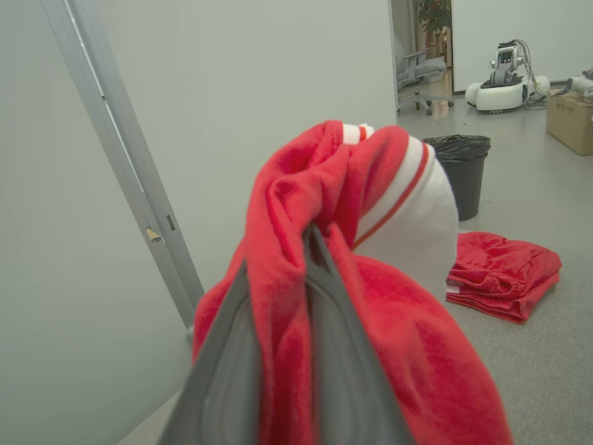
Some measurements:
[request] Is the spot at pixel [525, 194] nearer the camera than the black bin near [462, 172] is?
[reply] No
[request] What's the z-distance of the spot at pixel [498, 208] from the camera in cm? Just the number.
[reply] 142.1
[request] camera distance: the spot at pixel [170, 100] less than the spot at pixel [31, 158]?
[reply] No
